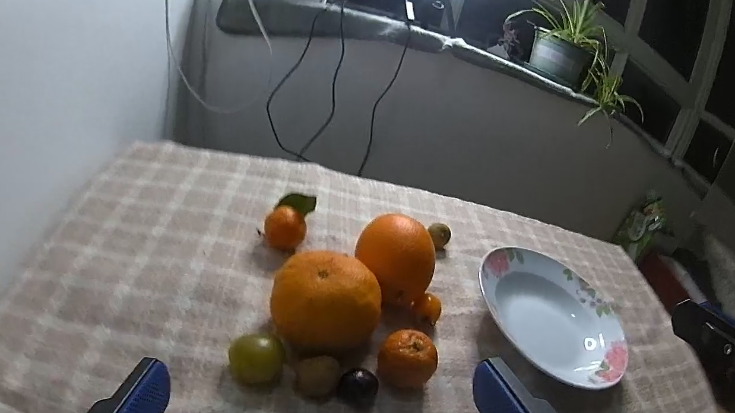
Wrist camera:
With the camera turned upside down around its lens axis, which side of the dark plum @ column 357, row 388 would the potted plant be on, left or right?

left

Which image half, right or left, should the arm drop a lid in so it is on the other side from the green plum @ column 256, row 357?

right

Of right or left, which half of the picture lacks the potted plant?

left

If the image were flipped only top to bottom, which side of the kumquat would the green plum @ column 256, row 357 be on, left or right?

left

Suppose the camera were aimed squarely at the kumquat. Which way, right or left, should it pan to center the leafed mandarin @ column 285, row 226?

left

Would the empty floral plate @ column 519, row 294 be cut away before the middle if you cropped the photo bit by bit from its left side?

no

